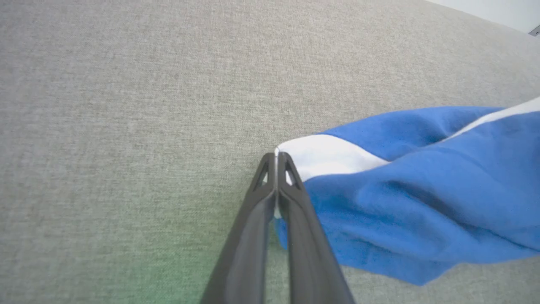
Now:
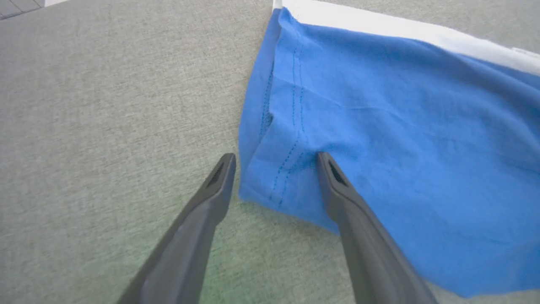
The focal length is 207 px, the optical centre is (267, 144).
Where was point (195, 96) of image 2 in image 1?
[319, 37]
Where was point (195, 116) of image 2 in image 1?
[317, 48]
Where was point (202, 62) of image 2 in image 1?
[325, 20]
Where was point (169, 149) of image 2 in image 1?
[296, 59]
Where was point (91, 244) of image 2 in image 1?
[228, 93]
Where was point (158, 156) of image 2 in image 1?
[288, 60]
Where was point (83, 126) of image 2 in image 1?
[234, 22]
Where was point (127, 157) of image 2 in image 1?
[265, 52]
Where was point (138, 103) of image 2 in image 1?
[277, 25]
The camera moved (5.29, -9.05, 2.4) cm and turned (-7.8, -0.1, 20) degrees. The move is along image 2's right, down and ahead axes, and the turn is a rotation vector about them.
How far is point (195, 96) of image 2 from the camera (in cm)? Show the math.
Match in image 1: (319, 37)
Lens distortion: small
Corrected for the turn = (319, 37) rotated by (7.8, 0.1, -20) degrees = (276, -14)
Disparity in y = -14 - 96 = -110 px
Pixels from centre = -14 - 144 = -158 px
Depth = (focal length * move down - pixels from centre * move ahead) / disparity = (207 * (-9.05) - (-158) * 2.4) / (-110) = (-1873.35 - (-379.2)) / (-110) = -1494.15 / (-110) = 13.6 cm
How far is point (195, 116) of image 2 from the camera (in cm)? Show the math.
Match in image 1: (317, 48)
Lens distortion: small
Corrected for the turn = (317, 48) rotated by (7.8, 0.1, -20) degrees = (278, -1)
Disparity in y = -1 - 116 = -117 px
Pixels from centre = -1 - 144 = -145 px
Depth = (focal length * move down - pixels from centre * move ahead) / disparity = (207 * (-9.05) - (-145) * 2.4) / (-117) = (-1873.35 - (-348)) / (-117) = -1525.35 / (-117) = 13.0 cm
